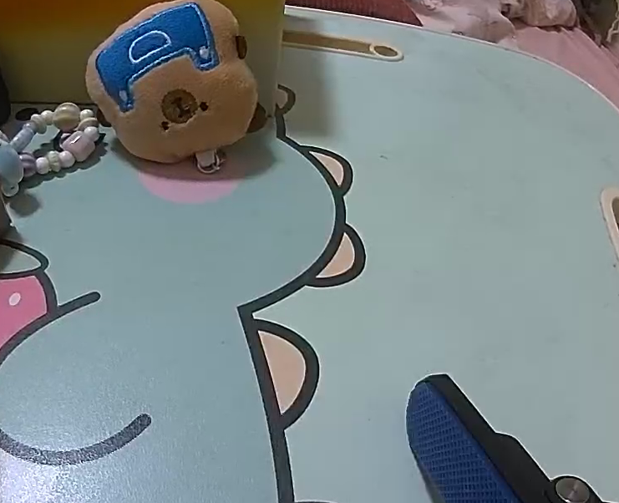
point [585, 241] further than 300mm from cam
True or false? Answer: false
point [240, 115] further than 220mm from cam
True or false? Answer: false
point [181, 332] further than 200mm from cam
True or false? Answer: false
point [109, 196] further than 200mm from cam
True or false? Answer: false
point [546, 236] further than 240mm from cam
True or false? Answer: false
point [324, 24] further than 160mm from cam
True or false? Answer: true
